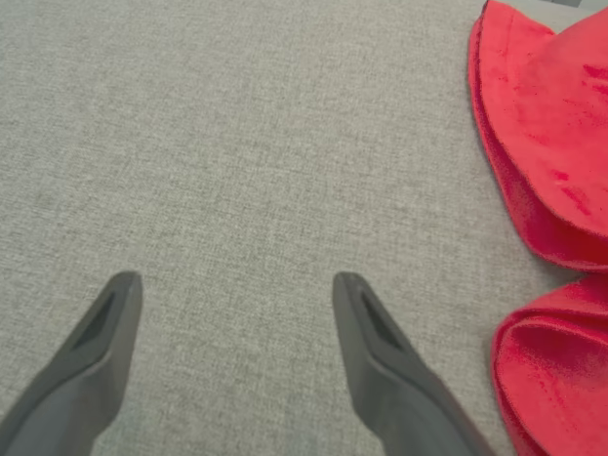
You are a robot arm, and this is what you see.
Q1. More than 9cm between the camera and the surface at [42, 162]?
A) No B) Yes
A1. B)

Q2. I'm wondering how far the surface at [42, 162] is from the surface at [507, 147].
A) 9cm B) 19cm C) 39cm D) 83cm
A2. B)

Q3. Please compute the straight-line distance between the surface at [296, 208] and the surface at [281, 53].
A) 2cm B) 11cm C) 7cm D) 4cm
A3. B)

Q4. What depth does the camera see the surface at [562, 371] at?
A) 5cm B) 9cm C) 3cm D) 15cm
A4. D)

